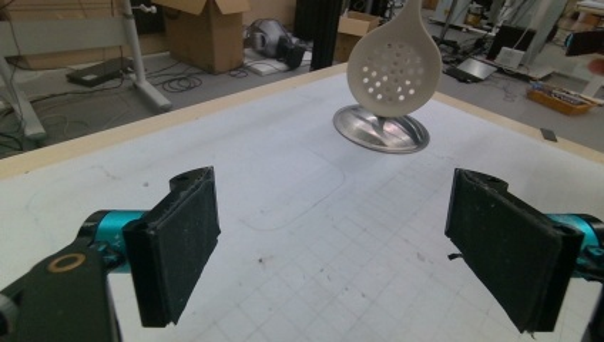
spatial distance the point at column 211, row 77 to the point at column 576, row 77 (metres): 3.43
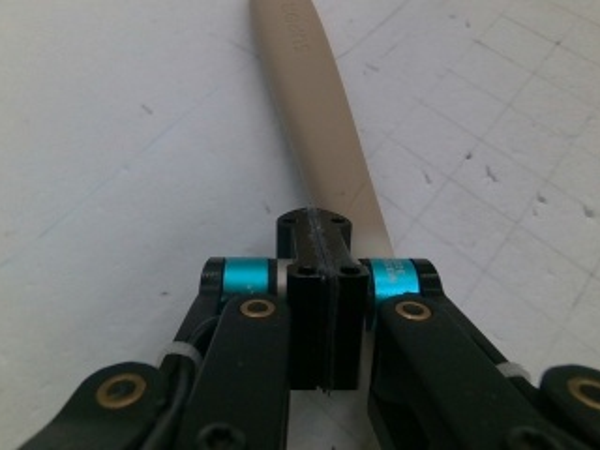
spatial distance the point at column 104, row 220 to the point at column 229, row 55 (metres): 0.08
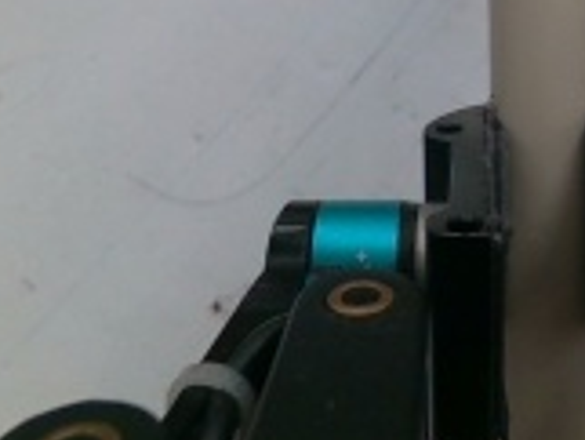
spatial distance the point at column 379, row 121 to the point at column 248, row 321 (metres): 0.19
